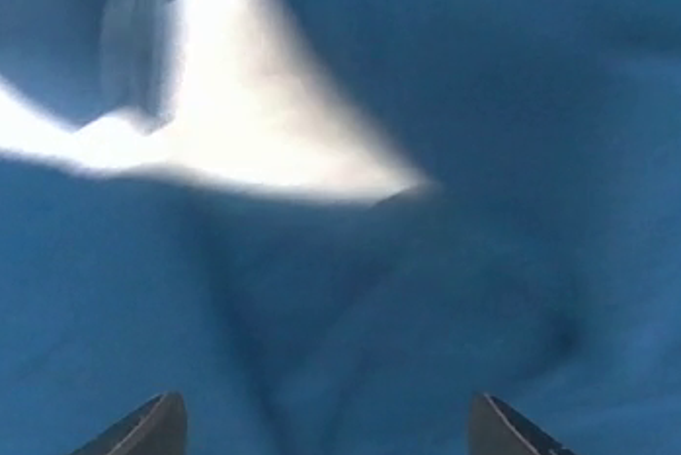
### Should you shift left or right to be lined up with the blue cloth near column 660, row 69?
right

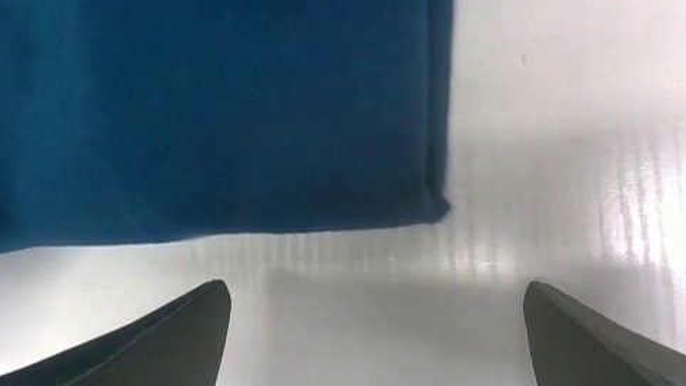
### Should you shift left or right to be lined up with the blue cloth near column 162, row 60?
left

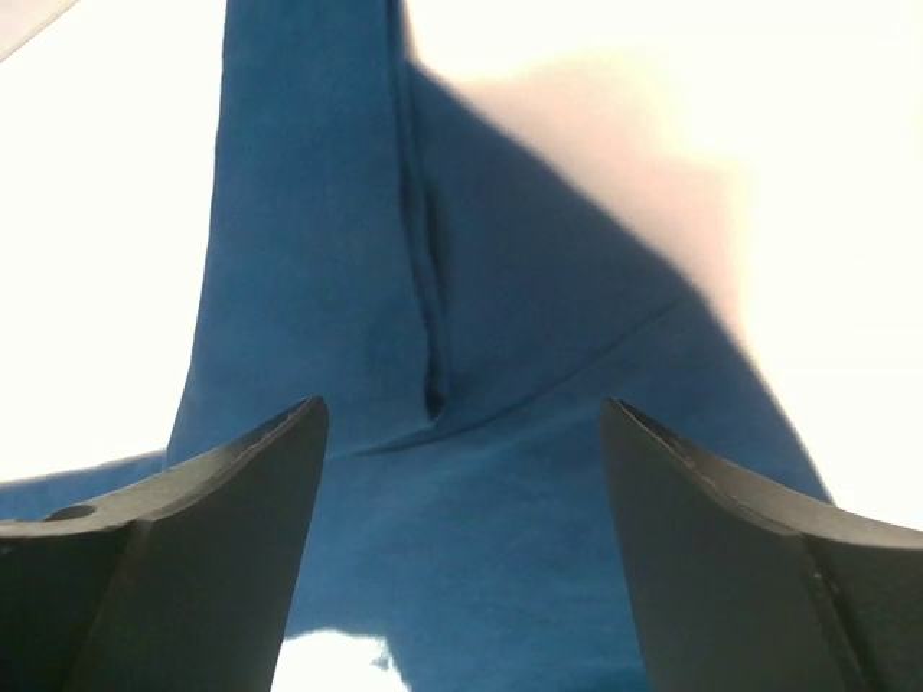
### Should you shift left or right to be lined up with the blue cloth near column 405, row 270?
left

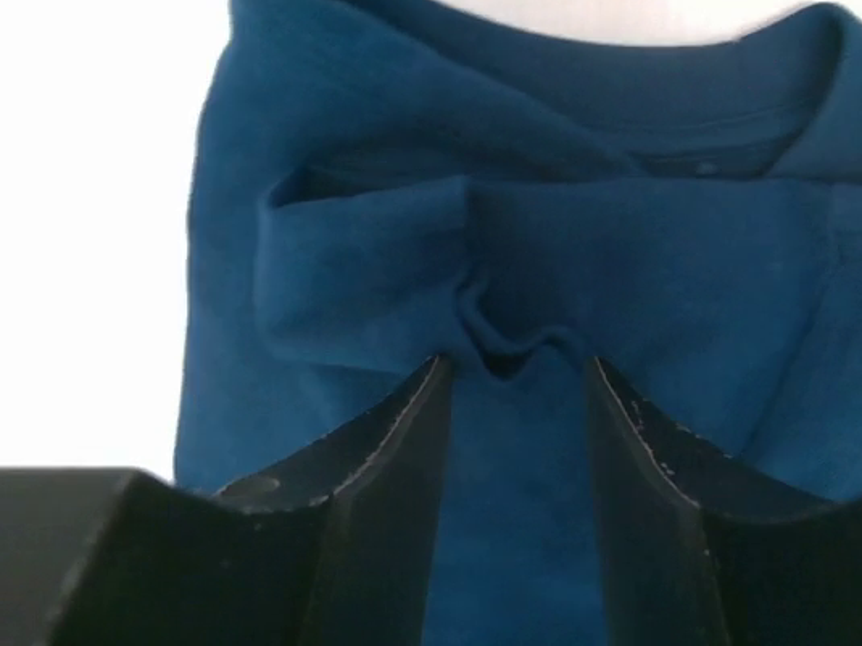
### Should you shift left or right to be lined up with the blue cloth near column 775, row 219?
right

